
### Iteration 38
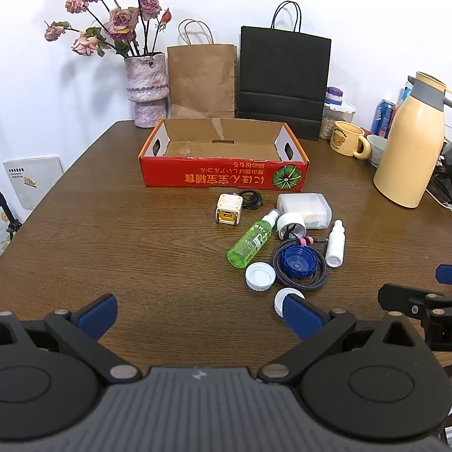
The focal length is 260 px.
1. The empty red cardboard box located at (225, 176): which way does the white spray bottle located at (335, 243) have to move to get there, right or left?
left

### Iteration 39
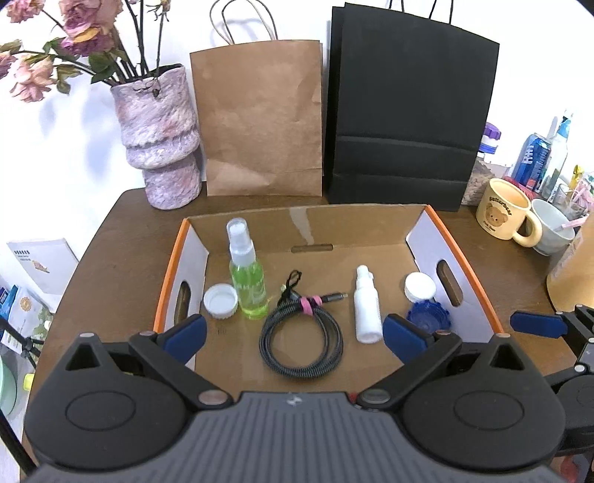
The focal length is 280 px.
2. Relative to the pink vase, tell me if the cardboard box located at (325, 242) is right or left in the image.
right
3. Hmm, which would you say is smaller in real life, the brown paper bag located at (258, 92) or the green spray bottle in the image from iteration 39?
green spray bottle
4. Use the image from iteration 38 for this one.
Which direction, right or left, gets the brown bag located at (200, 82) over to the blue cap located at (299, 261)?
right
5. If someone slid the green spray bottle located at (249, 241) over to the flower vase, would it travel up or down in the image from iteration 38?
up
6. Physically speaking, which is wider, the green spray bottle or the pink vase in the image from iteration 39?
pink vase
